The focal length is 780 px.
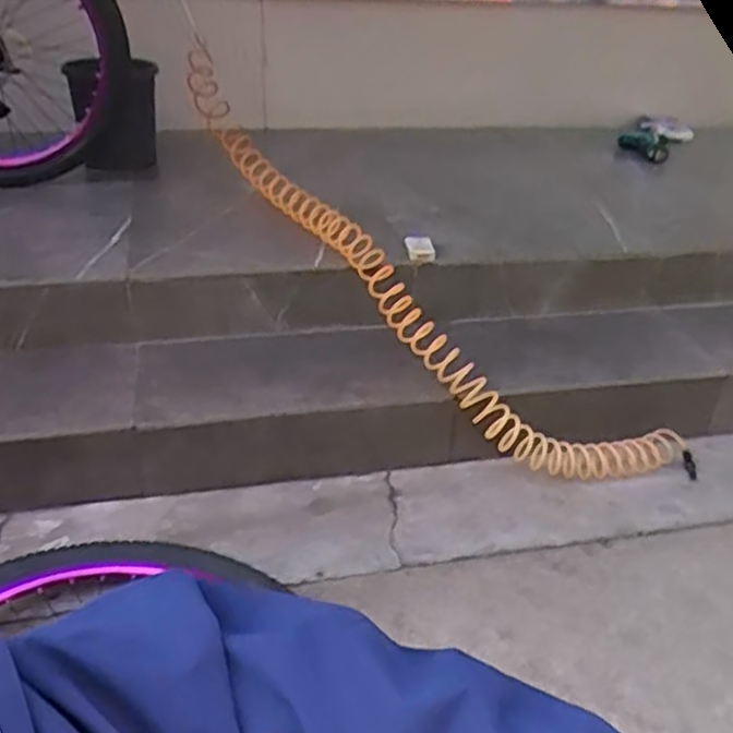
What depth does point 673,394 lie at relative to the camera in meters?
1.523

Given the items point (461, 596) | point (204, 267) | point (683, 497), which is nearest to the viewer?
point (461, 596)

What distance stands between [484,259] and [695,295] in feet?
1.695

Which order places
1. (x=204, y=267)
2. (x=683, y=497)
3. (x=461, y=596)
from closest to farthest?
(x=461, y=596) < (x=683, y=497) < (x=204, y=267)

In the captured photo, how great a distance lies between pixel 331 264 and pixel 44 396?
1.986ft

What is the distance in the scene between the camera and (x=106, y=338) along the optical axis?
158.5cm

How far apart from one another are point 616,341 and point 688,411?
0.648 feet

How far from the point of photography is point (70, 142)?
1814 mm

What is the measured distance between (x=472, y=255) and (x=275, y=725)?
142.5cm

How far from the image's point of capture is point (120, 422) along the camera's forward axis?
1361mm

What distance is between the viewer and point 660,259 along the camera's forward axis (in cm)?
171.9

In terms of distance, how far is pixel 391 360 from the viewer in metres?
1.541

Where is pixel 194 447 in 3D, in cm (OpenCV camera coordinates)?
(-30.5, 14.4, 138.8)

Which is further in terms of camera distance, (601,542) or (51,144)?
(51,144)

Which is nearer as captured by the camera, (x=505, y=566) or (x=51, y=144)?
(x=505, y=566)

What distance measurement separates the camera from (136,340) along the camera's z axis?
5.183ft

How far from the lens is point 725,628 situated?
46.81 inches

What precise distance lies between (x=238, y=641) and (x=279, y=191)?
4.992 ft

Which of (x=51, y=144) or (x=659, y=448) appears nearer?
(x=659, y=448)

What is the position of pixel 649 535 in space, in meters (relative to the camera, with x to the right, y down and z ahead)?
(0.491, 0.292, 1.354)

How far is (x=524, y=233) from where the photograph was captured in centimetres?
164.8

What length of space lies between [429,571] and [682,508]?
0.496 m

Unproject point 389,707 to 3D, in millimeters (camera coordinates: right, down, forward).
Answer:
(9, 128, 294)
